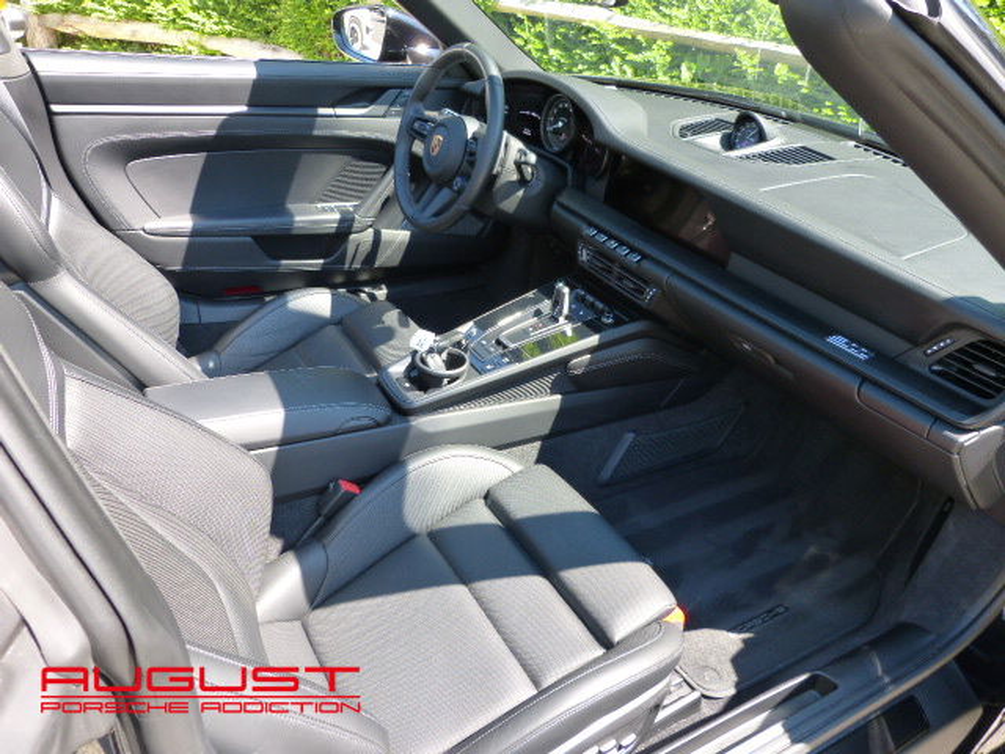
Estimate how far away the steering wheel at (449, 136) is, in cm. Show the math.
Edge pixels: (477, 46), (423, 232)
True size ≈ 37.7 cm
Size in pixels = sqrt((477 - 423)^2 + (232 - 46)^2) = 194 px
Focal length ≈ 730 px
Distance = focal length * true size / size in pixels = 730 * 37.7 / 194 = 141.9 cm
